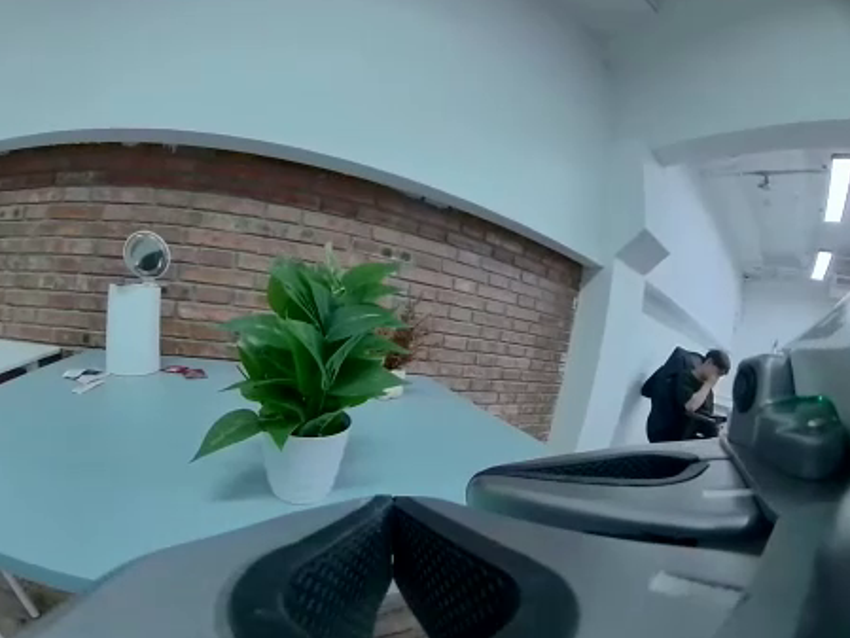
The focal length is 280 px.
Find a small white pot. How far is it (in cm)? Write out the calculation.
Position in the image: (300, 472)
Opposite edges: (266, 470), (340, 464)
Span in the image = √((340 − 266)² + (470 − 464)²) = 74 px
Real span ≈ 8.0 cm
Distance from the camera = focal length × real span / span in the image = 280 × 8.0 / 74 = 30.3 cm
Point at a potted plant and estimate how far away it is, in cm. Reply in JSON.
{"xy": [313, 356], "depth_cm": 23.7}
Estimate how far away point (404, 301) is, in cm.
101.4
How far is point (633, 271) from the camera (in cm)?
121.5
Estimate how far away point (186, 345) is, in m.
0.786
